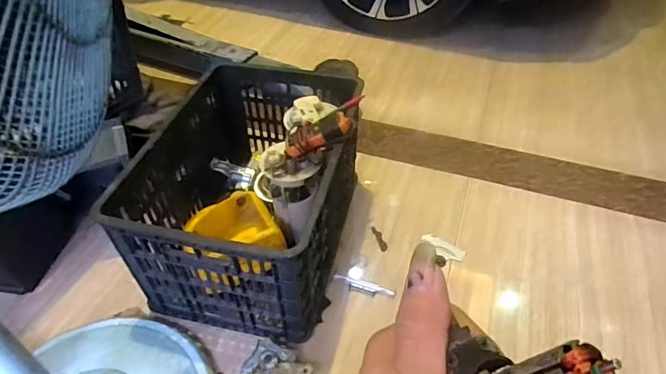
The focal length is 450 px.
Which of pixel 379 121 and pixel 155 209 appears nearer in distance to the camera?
pixel 155 209

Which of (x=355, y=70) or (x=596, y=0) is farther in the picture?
(x=596, y=0)

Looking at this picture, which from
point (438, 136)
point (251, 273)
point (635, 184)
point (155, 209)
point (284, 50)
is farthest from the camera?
point (284, 50)

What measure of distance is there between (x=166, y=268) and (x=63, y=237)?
366 mm

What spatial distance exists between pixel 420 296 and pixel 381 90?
1226 mm

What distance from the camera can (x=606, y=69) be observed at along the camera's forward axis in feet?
4.595

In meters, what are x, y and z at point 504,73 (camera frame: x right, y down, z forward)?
(0.545, -0.359, 1.417)

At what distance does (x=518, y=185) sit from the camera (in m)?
1.093

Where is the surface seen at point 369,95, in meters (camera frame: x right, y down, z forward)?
(0.111, -0.275, 1.346)

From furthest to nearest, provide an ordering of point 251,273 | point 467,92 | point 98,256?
1. point 467,92
2. point 98,256
3. point 251,273

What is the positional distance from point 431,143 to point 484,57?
51.8cm

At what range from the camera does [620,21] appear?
5.249 feet

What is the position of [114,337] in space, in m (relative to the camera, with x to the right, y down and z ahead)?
(-0.375, 0.259, 0.768)

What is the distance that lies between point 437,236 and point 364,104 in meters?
0.508

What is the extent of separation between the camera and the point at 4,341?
1.614 ft

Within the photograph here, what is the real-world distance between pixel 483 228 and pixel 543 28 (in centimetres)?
85.3

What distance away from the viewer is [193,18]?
5.670 ft

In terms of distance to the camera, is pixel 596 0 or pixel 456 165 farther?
pixel 596 0

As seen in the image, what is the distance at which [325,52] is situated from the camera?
1538 millimetres

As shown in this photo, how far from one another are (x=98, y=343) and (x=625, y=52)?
168.1 cm

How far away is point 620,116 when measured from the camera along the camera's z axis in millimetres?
1235

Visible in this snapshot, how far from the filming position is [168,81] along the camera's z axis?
1.470 m

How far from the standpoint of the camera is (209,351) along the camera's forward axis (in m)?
0.784
